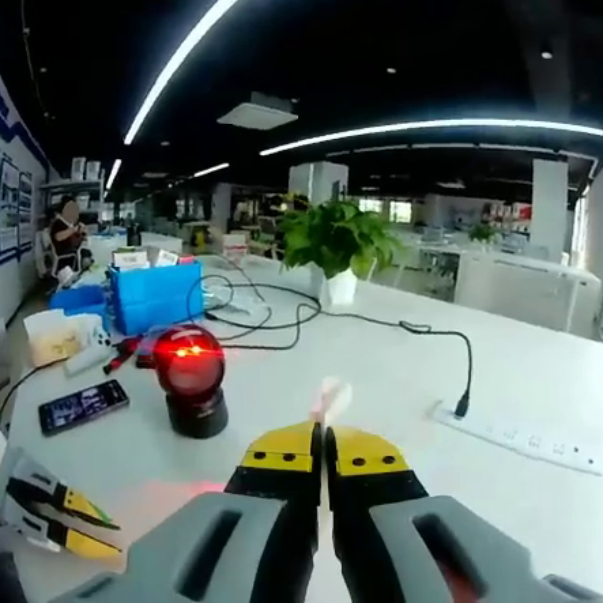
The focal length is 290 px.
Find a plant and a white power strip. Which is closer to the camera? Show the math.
Plant: at (336, 236), depth ≈ 75.2 cm
White power strip: at (532, 445), depth ≈ 28.1 cm
Compare the depths: 28.1 < 75.2
Closer: white power strip
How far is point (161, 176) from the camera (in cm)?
514.5
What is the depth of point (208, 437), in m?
0.299
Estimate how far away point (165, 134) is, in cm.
406.3
